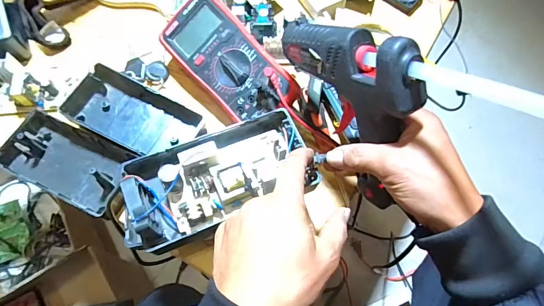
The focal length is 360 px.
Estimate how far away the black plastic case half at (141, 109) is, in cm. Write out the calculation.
Opposite edges: (78, 84), (190, 140)
Real size ≈ 15.3 cm
Apparent size = sqrt((190 - 78)^2 + (140 - 84)^2) = 125 px
Depth = focal length * real size / apparent size = 360 * 15.3 / 125 = 44.1 cm
